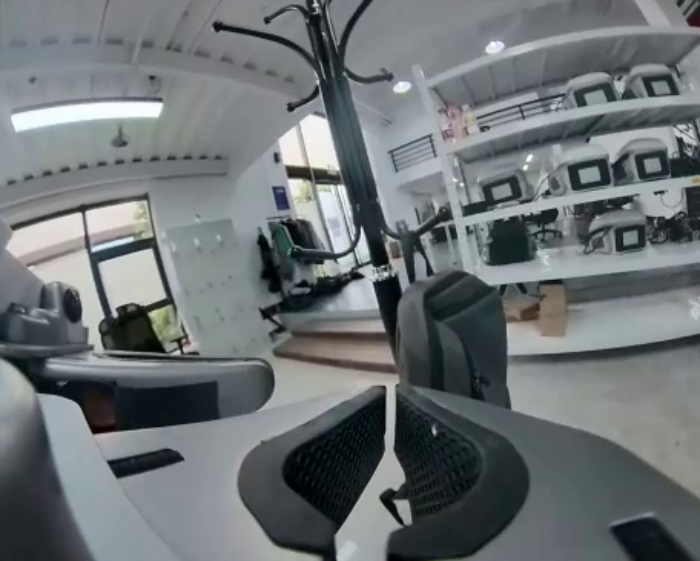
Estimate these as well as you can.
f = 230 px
I'd like to know how much farther point (313, 163) is than the rack at (349, 143) from where the camera is. Round it.
=> That's about 4.5 m.
What distance separates point (545, 404) from the camera? Round it.
=> It's about 0.9 m away.
Ranking point (255, 131) and point (544, 152) by distance from the camera, which comes out farther?
=> Point (255, 131) lies farther out.
